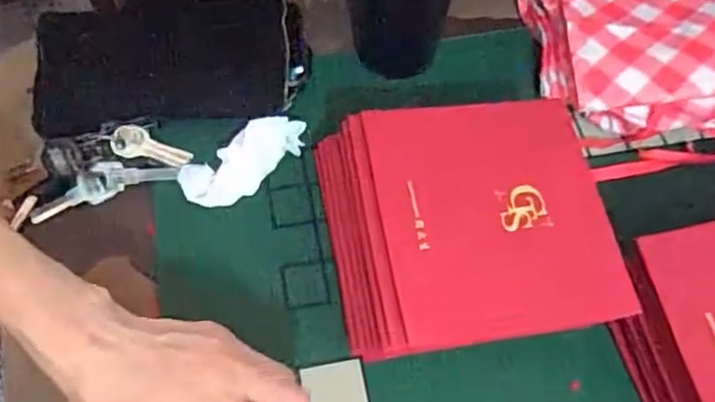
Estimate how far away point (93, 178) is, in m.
0.446
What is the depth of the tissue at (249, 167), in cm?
46.2
